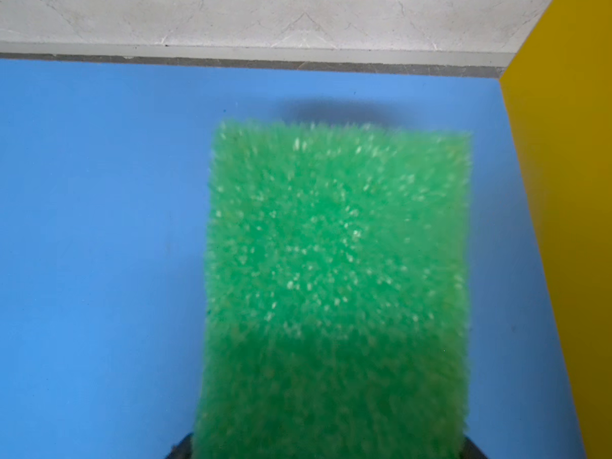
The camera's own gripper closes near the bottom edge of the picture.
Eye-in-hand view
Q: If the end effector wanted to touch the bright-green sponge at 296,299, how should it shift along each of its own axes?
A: left: 0.2 inches, up: 1.6 inches, forward: 0.3 inches
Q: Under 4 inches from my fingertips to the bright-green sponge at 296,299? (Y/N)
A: Y
